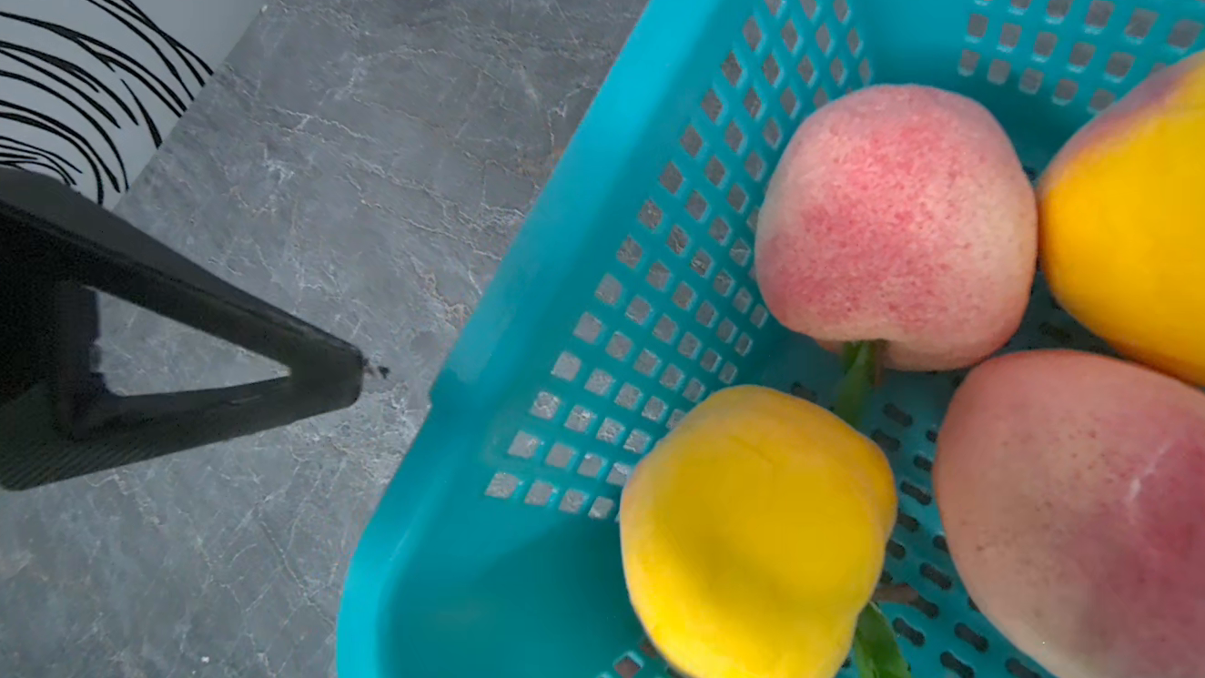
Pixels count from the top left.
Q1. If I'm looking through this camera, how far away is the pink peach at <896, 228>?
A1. 146 mm.

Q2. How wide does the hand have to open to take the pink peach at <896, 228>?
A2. 69 mm.

